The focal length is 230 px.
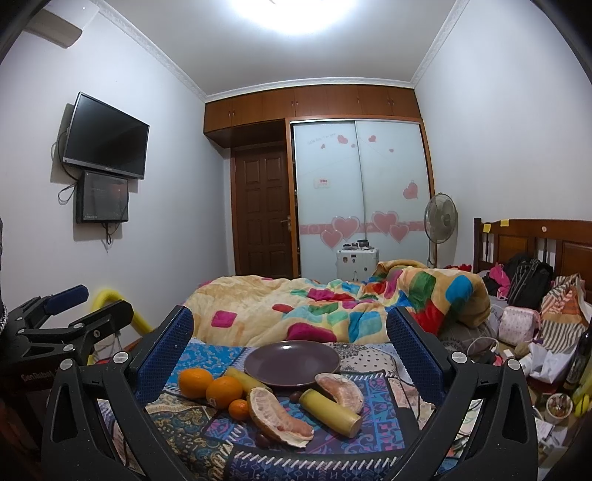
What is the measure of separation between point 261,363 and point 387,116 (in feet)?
8.411

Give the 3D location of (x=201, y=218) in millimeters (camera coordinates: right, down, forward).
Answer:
(-978, -305, 2417)

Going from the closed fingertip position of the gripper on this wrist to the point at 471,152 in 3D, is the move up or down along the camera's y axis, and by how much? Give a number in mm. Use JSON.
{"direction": "up", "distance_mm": 758}

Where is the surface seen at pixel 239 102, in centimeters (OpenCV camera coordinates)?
(-59.2, -168.0, 227.3)

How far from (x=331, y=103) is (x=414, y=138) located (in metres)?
0.996

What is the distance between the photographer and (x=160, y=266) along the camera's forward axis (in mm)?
1672

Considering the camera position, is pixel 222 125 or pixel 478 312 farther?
pixel 222 125

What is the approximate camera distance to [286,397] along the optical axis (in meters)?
0.327

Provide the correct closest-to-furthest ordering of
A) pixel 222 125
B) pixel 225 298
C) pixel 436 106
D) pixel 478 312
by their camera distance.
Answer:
1. pixel 478 312
2. pixel 225 298
3. pixel 436 106
4. pixel 222 125

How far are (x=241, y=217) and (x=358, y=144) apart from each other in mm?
1762

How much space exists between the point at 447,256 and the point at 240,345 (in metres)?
2.026

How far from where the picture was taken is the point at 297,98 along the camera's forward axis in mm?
2171

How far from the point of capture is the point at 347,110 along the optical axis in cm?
210.6

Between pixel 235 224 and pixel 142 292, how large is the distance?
1.786m

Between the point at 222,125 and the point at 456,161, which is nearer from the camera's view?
the point at 456,161

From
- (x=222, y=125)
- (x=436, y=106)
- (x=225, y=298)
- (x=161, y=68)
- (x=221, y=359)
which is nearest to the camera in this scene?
(x=221, y=359)

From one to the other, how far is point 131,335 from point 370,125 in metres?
2.897

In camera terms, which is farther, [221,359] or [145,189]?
[145,189]

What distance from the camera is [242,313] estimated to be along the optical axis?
819 mm

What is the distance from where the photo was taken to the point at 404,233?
213.8cm

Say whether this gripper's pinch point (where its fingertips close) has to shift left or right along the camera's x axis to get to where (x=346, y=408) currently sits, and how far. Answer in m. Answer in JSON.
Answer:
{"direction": "right", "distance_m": 0.079}

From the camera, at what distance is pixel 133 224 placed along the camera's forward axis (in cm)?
136.8

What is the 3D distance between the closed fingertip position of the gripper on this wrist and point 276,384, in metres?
0.288

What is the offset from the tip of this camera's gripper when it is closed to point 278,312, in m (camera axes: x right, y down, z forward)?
(-0.044, 0.212, 0.702)

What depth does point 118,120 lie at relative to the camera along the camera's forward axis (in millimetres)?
1006

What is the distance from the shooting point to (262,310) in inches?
32.62

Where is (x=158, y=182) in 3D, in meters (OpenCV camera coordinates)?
(-1.100, -0.526, 1.642)
